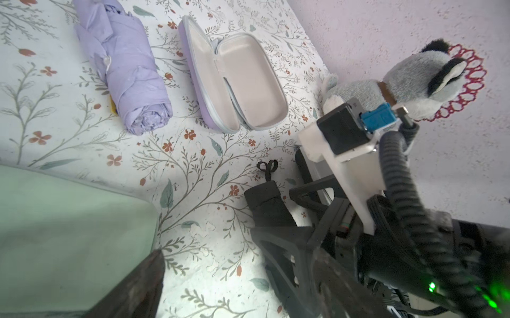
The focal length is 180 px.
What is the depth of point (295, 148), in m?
0.340
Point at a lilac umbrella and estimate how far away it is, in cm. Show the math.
Location: (110, 32)
Edge pixels: (97, 71), (151, 50)
Apparent size = sqrt((151 - 97)^2 + (71 - 50)^2) = 58 px
True size: about 6.4 cm
Distance = focal length * true size / apparent size = 180 * 6.4 / 58 = 19.9 cm
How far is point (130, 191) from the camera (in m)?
0.187
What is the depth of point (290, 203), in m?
0.287
